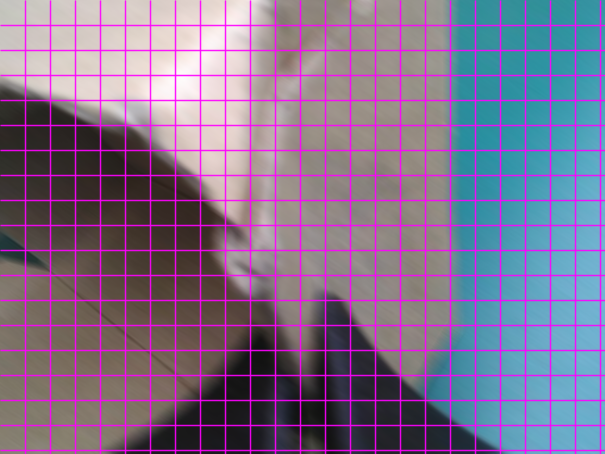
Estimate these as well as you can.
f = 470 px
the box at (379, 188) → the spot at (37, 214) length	0.227m.
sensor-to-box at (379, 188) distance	0.123m.
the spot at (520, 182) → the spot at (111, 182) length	0.247m.
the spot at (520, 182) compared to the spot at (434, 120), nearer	The spot at (434, 120).
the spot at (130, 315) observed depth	0.257m.
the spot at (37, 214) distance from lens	0.271m.
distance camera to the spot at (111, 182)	0.291m.
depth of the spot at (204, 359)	0.232m.
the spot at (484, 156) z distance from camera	0.295m.
